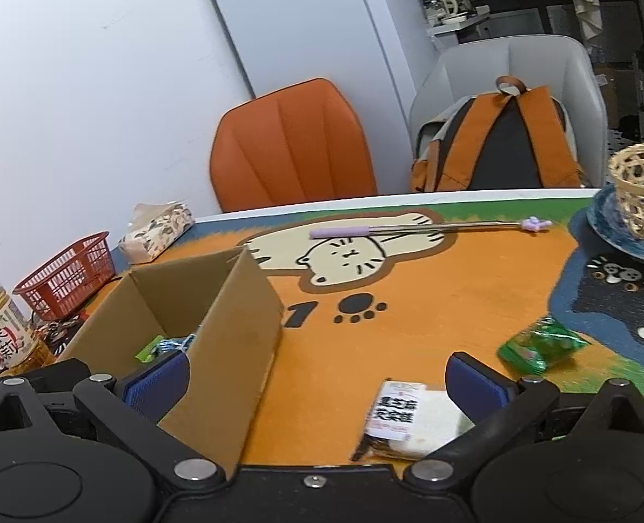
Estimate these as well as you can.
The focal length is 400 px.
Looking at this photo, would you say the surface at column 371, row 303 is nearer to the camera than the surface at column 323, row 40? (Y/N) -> Y.
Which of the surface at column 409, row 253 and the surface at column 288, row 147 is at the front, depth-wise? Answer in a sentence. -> When the surface at column 409, row 253 and the surface at column 288, row 147 are compared by distance to the camera, the closer is the surface at column 409, row 253.
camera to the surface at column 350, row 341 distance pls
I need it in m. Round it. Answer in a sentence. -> The camera sees the surface at column 350, row 341 at a depth of 0.36 meters.
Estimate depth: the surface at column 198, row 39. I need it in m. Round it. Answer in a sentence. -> The z-distance from the camera to the surface at column 198, row 39 is 1.11 meters.
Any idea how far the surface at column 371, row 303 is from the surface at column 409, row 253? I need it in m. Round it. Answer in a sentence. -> Measured point to point, the surface at column 371, row 303 and the surface at column 409, row 253 are 0.09 meters apart.
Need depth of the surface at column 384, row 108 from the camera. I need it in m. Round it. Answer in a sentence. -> The z-distance from the camera to the surface at column 384, row 108 is 1.12 meters.
